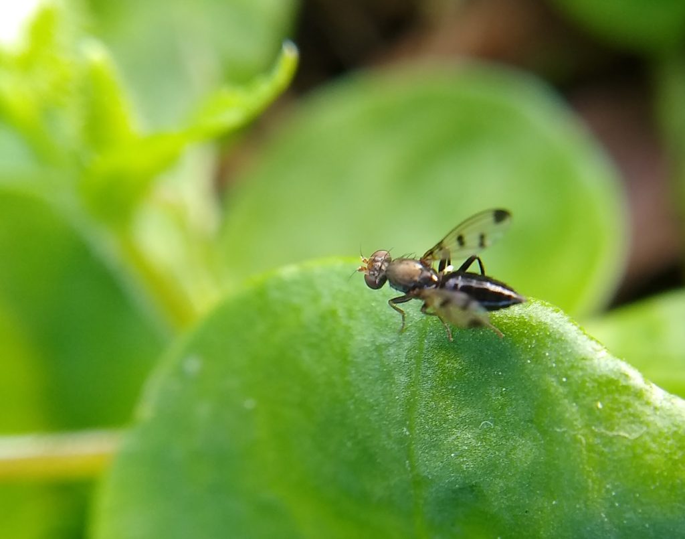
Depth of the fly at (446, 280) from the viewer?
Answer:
2.8 cm.
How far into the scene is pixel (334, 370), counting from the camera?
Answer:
2.6 cm.
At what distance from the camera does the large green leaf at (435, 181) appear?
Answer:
4.7 cm.
